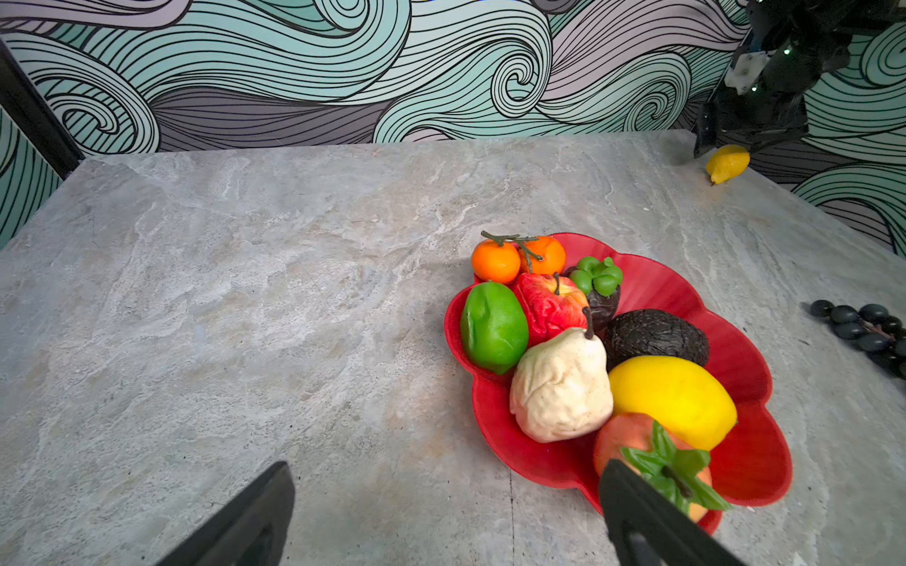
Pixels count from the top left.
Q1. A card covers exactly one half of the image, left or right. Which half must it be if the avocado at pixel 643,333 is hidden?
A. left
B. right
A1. B

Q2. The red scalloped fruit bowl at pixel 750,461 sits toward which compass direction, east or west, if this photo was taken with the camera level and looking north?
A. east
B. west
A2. A

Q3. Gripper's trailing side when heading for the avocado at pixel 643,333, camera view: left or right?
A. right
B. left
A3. B

